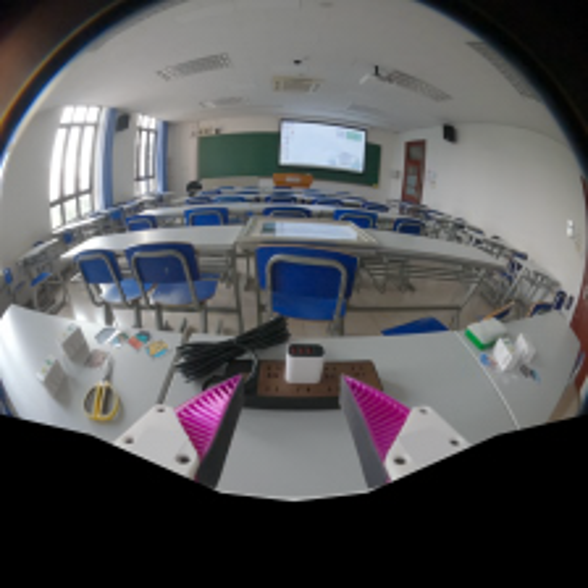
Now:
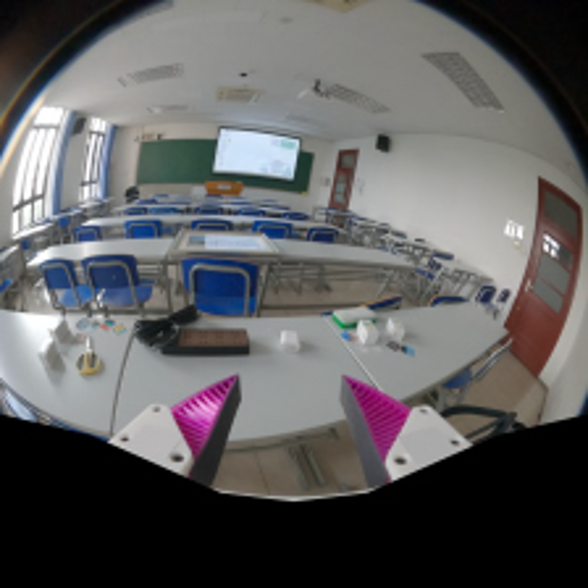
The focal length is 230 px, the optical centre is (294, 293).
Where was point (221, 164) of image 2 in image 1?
[287, 156]
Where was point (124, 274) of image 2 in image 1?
[180, 266]
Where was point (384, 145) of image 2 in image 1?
[450, 136]
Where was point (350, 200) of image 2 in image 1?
[422, 194]
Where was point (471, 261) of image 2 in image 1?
[542, 262]
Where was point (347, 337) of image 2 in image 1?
[486, 361]
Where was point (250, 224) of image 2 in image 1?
[331, 213]
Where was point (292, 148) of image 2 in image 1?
[359, 140]
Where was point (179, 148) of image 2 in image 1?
[241, 141]
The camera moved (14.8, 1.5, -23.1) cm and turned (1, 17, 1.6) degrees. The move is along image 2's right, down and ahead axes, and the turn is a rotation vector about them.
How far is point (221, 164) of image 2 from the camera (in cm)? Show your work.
In image 1: (287, 156)
Lens distortion: too large to triangulate
Depth ≈ 565.6 cm
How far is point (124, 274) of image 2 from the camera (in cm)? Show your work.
In image 1: (180, 266)
Lens distortion: too large to triangulate
Depth ≈ 94.6 cm
